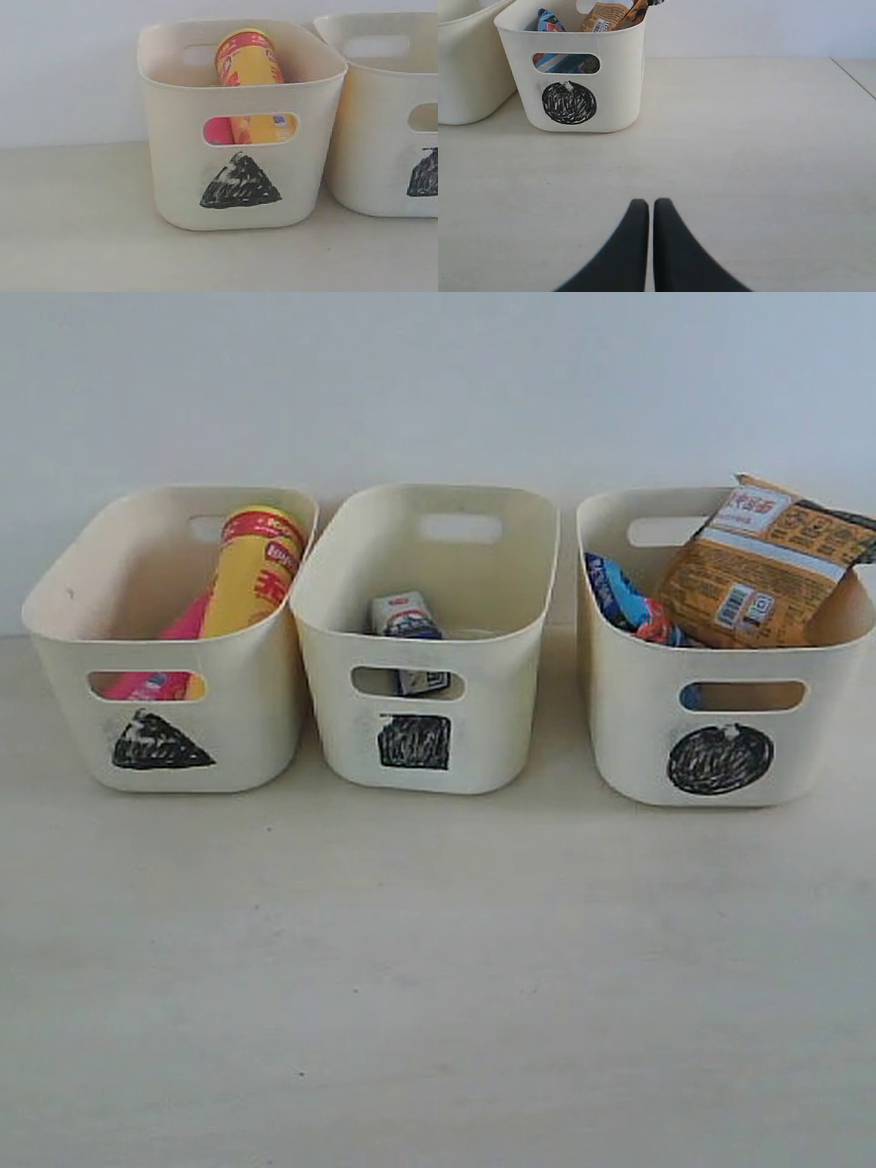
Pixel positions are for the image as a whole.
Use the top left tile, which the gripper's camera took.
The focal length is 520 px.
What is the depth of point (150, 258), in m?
0.48
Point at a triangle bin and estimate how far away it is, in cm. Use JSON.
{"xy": [180, 190], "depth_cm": 47.9}
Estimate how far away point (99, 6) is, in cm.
60.8
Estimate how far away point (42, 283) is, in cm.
45.5
